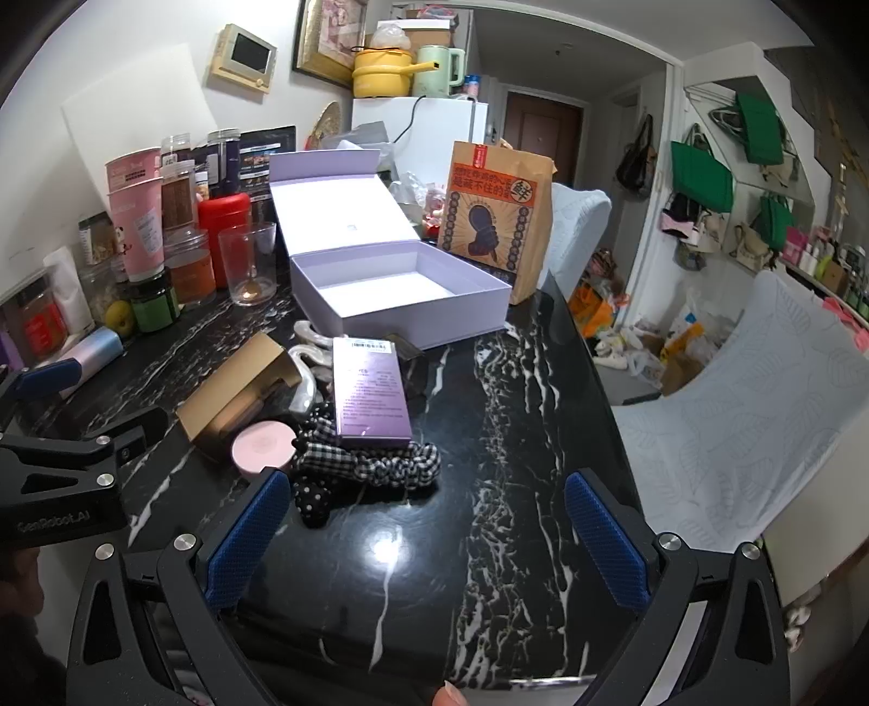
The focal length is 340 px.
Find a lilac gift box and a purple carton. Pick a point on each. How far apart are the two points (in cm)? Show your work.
Lilac gift box: pixel (402, 310), depth: about 32.5 cm
Purple carton: pixel (370, 394), depth: about 22.7 cm
Gap in the image plane: about 7.7 cm
Depth gap = 32.5 - 22.7 = 9.8 cm
Distance = sqrt(gap in the image plane^2 + depth gap^2) = sqrt(7.7^2 + 9.8^2) = 12.5 cm
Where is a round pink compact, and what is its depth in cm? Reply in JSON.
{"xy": [264, 448], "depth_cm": 20.8}
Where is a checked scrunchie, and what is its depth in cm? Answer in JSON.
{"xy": [381, 467], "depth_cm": 20.6}
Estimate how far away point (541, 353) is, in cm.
38.6
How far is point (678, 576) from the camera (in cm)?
4.8
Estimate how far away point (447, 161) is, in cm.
105.4
